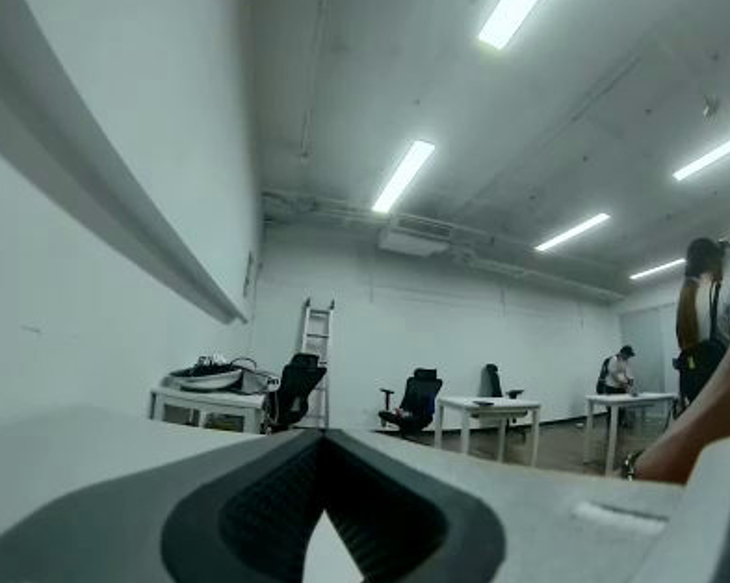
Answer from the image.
[INFO] farther from lens, pixel (x=361, y=277) or pixel (x=262, y=121): pixel (x=361, y=277)
[INFO] farther target (pixel (x=365, y=168), pixel (x=108, y=357)): pixel (x=365, y=168)
[INFO] pixel (x=290, y=336) or pixel (x=166, y=444) in front: pixel (x=166, y=444)
[INFO] pixel (x=110, y=160) camera range (m): 0.51
[INFO] d(pixel (x=110, y=160), pixel (x=262, y=121)) (m): 2.12
[INFO] pixel (x=108, y=357) distance from pixel (x=166, y=444) (m): 0.50
